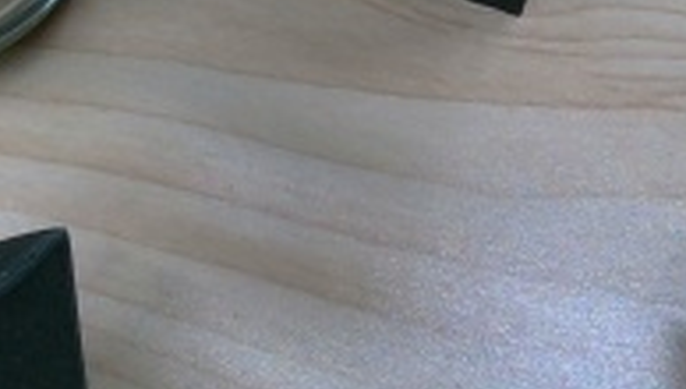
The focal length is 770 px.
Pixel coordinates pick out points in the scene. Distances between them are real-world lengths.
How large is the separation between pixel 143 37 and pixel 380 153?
59 mm

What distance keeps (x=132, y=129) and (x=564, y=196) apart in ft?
0.29

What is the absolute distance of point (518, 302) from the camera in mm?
143

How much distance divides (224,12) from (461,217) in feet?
0.23

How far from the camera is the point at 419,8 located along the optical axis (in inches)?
6.89

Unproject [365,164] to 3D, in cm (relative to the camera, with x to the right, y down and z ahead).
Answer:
(0.5, -0.6, 15.7)

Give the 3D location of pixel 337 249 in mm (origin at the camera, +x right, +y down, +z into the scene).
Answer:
(-1, 11, 148)

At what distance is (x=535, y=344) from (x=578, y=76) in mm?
61

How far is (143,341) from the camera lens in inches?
5.56

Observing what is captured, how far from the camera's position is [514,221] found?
5.93 inches

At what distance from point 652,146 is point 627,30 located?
0.098ft

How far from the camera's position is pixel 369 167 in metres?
0.16

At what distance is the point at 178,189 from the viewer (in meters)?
0.15

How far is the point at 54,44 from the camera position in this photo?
17.1 centimetres

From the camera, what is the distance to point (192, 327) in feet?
0.47

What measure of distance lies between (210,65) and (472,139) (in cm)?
5.9

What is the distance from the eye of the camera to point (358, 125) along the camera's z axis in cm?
16.1

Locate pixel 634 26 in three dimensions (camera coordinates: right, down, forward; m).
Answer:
(0.065, -0.037, 0.171)
